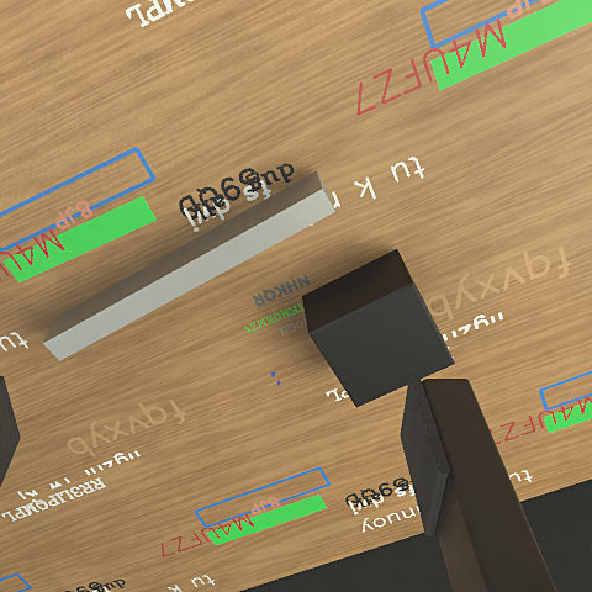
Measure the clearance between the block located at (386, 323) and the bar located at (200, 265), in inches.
1.4 inches
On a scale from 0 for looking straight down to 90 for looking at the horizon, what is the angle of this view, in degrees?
31 degrees
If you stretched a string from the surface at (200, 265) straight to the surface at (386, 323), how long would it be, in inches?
3.1 inches
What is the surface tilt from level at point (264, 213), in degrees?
89 degrees
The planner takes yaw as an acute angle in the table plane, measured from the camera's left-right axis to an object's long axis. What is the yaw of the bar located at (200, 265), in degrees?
29 degrees
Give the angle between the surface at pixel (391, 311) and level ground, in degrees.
0 degrees
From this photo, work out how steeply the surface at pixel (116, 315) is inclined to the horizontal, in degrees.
0 degrees
